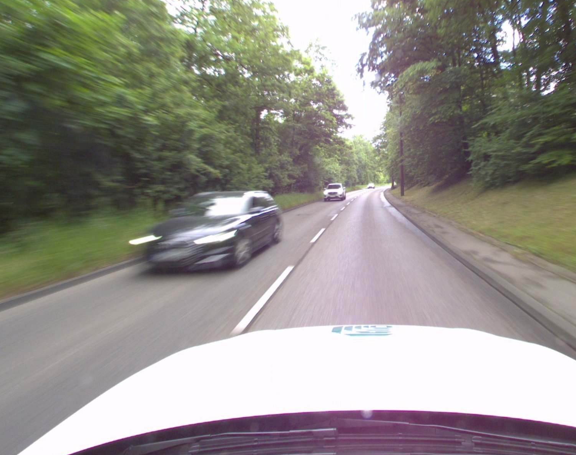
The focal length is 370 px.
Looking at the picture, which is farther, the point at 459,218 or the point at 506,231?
the point at 459,218

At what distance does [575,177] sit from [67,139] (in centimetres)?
1354

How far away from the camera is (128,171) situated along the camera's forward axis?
11.8 m

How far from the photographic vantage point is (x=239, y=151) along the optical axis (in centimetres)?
2039

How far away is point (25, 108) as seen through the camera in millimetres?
7754

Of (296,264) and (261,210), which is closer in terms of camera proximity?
(296,264)

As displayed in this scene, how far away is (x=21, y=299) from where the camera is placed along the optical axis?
5965 mm

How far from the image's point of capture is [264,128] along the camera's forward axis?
28.4 m

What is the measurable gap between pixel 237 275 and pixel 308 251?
234 cm

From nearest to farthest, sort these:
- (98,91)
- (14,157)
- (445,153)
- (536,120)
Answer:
(14,157) < (98,91) < (536,120) < (445,153)

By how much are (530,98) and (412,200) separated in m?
13.0

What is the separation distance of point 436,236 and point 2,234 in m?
10.5

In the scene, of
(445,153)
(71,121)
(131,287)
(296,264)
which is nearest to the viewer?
(131,287)

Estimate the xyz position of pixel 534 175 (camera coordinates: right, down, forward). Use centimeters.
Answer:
(950, -192, 1278)

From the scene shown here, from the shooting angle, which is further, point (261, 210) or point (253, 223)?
point (261, 210)

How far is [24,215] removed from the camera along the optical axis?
11.6 metres

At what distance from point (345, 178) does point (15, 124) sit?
6824cm

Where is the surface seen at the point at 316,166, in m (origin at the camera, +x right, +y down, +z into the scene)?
(3.72, -7.34, 45.22)

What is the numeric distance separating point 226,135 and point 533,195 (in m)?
11.8

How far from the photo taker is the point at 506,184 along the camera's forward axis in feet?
46.8

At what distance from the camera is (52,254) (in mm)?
7064

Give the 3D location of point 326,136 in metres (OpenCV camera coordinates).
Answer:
(4.51, -10.19, 41.14)

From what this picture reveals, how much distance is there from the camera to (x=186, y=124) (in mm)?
13410
